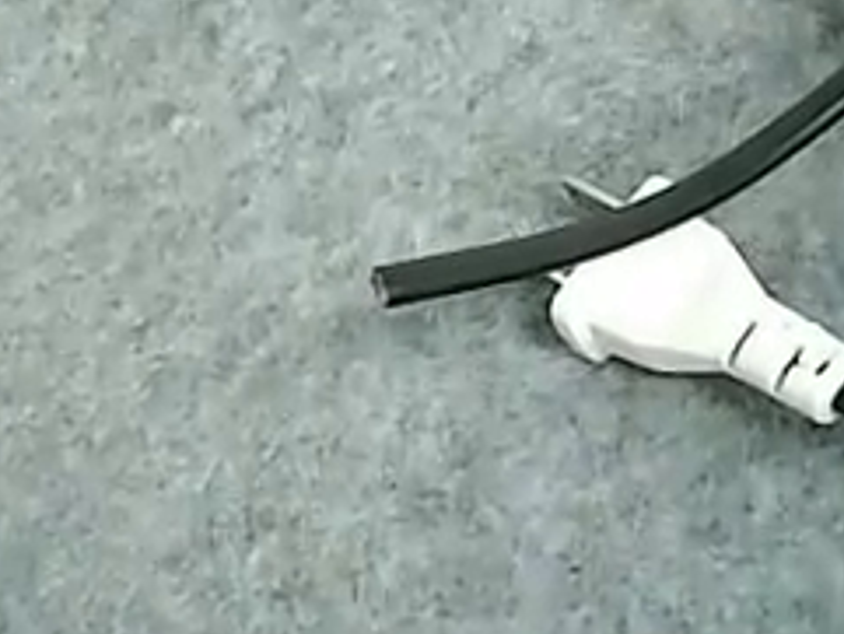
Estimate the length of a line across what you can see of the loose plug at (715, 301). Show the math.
Actual span ≈ 1.7 cm
Edge pixels: (696, 372), (731, 244)
Apparent span = √((731 - 696)² + (372 - 244)²) = 133 px
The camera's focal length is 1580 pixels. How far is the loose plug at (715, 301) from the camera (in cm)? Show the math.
Distance = focal length · actual span / apparent span = 1580 · 1.7 / 133 = 20.2 cm
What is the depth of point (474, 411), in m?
0.209
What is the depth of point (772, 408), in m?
0.199
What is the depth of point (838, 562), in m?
0.189
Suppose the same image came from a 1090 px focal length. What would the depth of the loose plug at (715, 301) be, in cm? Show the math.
Distance = focal length · actual span / apparent span = 1090 · 1.7 / 133 = 13.9 cm
